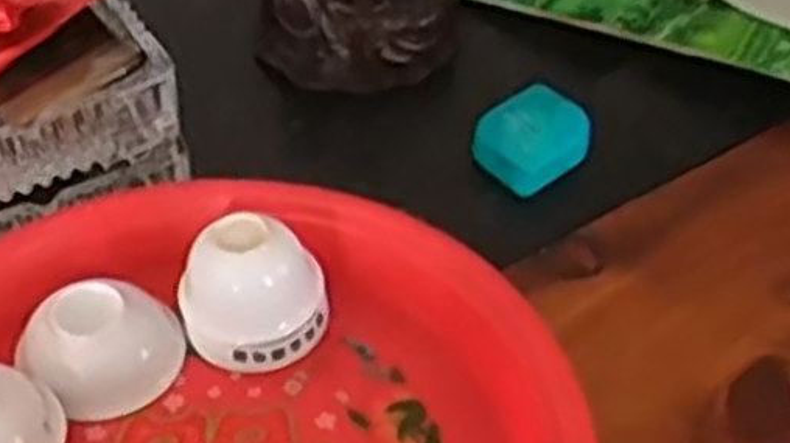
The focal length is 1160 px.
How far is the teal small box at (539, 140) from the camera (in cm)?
49.9
